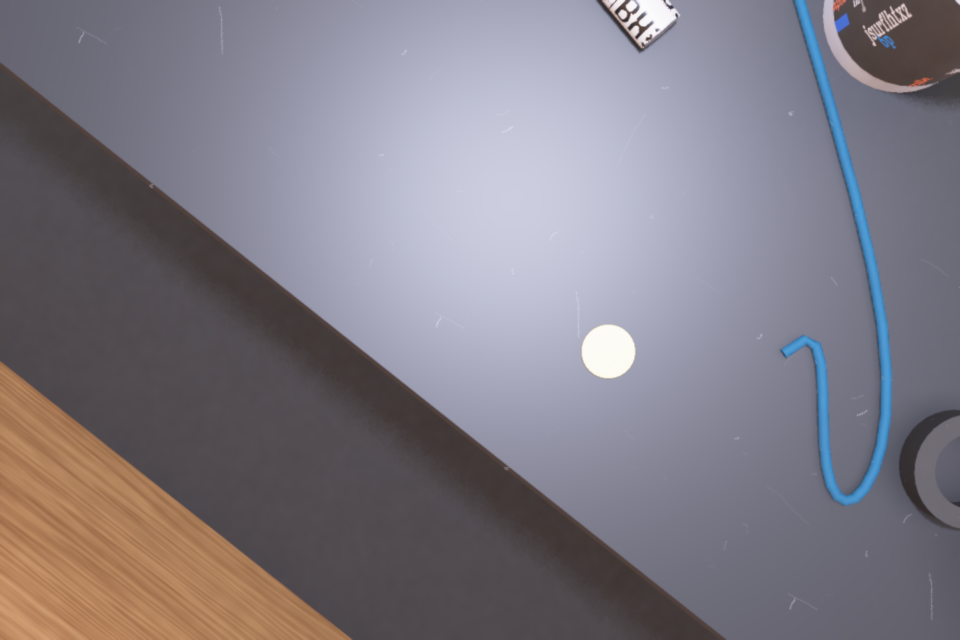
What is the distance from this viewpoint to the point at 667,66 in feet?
1.72

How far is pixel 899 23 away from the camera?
0.45 meters

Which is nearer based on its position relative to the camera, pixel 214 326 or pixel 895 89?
pixel 895 89

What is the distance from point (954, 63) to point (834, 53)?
0.232ft

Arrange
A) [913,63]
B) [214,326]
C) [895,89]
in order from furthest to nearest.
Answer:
1. [214,326]
2. [895,89]
3. [913,63]

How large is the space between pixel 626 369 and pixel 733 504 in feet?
0.25

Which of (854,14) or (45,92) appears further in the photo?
(45,92)

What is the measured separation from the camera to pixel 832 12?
0.51m

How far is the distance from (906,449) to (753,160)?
142 millimetres

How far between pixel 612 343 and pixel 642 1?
14.5 centimetres

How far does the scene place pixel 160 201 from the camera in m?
1.24

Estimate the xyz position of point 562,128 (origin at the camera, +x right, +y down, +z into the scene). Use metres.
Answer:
(0.036, -0.083, 0.524)

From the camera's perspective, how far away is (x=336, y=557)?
1.25 m

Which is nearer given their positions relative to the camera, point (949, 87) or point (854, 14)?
point (854, 14)

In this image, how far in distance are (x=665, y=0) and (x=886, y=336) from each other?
0.17 m

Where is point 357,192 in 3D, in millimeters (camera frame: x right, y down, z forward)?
(-53, -56, 524)

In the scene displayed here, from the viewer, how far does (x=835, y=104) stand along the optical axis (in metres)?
0.52

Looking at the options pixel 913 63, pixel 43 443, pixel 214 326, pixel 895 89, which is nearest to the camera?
pixel 913 63

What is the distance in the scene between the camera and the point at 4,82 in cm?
123.6

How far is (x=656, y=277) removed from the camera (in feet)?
1.72

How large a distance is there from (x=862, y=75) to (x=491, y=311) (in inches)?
7.43

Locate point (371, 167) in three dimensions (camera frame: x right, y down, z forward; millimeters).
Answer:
(-47, -67, 524)

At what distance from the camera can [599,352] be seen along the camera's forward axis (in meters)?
0.52
